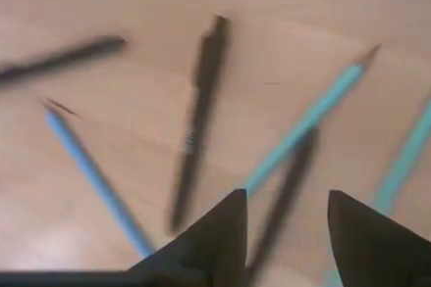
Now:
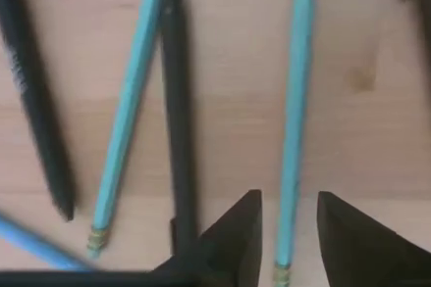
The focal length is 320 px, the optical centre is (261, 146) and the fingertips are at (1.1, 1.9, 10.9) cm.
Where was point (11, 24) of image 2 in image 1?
[200, 113]
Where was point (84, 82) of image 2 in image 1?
[226, 158]
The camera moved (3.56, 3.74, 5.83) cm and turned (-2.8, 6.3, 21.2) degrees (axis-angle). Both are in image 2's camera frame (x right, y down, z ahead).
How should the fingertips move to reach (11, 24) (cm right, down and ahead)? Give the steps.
Match in image 1: (200, 113)
Lens distortion: small
Without the rotation = (200, 113) rotated by (2.8, -6.3, -21.2) degrees = (152, 128)
Disparity in x = 152 − 11 = 141 px
Pixels from centre = 152 − 261 = -109 px
Depth = (focal length × move right − pixels from centre × move ahead) ÷ disparity = (320 × 3.56 − (-109) × 5.83) ÷ 141 = (1139.2 − (-635.47)) ÷ 141 = 1774.67 ÷ 141 = 12.6 cm
Right of the camera ≈ -10.0 cm
Down from the camera ≈ -4.9 cm
From the fingertips = (right, down, depth) − fingertips = (-10.0, -4.9, 12.6) − (1.1, 1.9, 10.9) = (-11.1, -6.8, 1.7) cm
Between the fingers? no
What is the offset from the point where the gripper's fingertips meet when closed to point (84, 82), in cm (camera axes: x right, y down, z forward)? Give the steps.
Match in image 1: (226, 158)
Lens distortion: small
Without the rotation = (226, 158) rotated by (2.8, -6.3, -21.2) degrees = (195, 161)
Disparity in x = 195 − 84 = 111 px
Pixels from centre = 195 − 261 = -66 px
Depth = (focal length × move right − pixels from centre × move ahead) ÷ disparity = (320 × 3.56 − (-66) × 5.83) ÷ 111 = (1139.2 − (-384.78)) ÷ 111 = 1523.98 ÷ 111 = 13.7 cm
Right of the camera = (x − centre x) × depth ÷ focal length = (84 − 261) × 13.7 ÷ 320 = -7.6 cm
Down from the camera = (y − centre y) × depth ÷ focal length = (82 − 146) × 13.7 ÷ 320 = -2.7 cm
From the fingertips = (right, down, depth) − fingertips = (-7.6, -2.7, 13.7) − (1.1, 1.9, 10.9) = (-8.7, -4.6, 2.8) cm
Between the fingers? no
